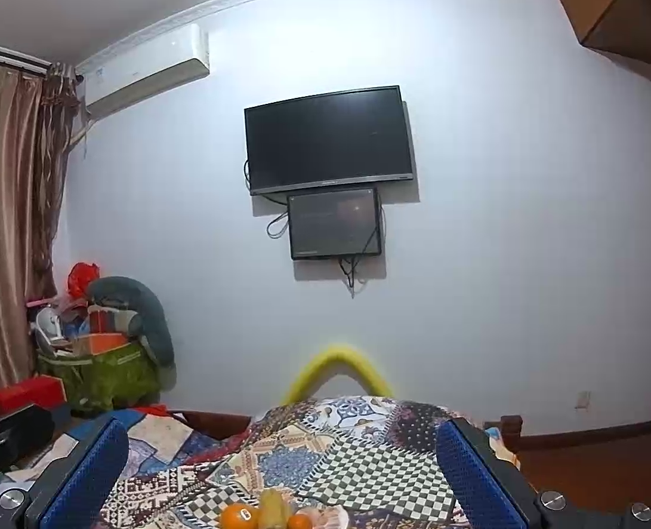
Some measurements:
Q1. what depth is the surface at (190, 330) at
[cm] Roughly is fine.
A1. 180

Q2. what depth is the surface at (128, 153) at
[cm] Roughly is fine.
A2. 186

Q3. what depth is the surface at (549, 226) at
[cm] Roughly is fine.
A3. 144

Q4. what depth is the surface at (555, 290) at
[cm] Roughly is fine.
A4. 144

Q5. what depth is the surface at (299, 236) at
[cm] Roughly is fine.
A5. 159

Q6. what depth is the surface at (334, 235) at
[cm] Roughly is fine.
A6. 156

